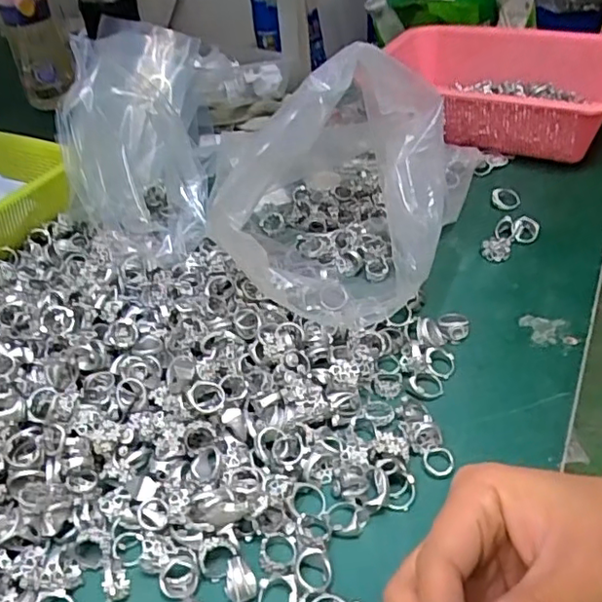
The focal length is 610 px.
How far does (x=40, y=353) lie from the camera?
46.8 cm

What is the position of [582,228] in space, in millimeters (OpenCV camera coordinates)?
(274, -71, 595)

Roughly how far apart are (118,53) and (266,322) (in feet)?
1.229

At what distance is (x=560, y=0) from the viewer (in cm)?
169.3

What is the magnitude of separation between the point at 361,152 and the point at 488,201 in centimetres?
15.1

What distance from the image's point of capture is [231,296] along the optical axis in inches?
20.64

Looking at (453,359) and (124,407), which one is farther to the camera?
(453,359)

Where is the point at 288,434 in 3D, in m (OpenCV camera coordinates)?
(-0.008, 0.092, 0.419)

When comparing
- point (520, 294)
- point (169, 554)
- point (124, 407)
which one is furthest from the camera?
point (520, 294)

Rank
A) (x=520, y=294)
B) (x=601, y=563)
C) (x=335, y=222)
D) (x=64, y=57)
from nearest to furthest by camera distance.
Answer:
(x=601, y=563)
(x=520, y=294)
(x=335, y=222)
(x=64, y=57)

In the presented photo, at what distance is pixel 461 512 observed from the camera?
21.0 cm

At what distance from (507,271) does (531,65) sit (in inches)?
14.60

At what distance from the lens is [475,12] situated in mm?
1736

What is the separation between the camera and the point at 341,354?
473 millimetres

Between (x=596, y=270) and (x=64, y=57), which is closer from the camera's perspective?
(x=596, y=270)

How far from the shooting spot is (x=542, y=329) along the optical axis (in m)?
0.499

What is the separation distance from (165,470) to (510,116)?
55.4 centimetres

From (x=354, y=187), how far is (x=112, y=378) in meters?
0.351

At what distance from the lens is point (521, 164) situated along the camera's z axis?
2.310 feet

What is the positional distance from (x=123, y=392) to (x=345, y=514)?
0.176 metres

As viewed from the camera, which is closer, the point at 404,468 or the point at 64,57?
the point at 404,468

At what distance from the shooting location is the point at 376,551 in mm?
368

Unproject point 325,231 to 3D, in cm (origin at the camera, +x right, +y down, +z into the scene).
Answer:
(2.5, -7.1, 62.6)
